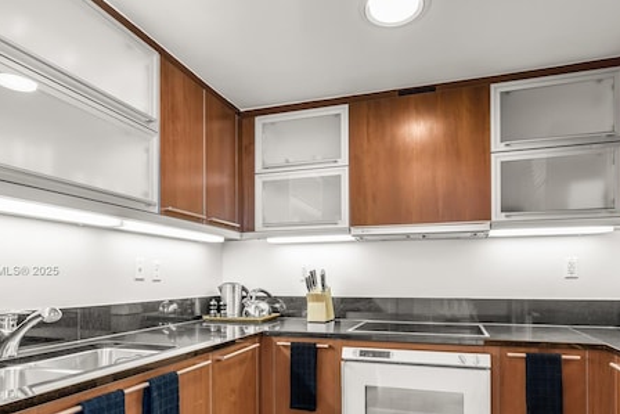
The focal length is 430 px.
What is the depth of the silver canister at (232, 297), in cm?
289.8
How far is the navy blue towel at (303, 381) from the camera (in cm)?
238.3
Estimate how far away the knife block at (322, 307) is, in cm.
277.9
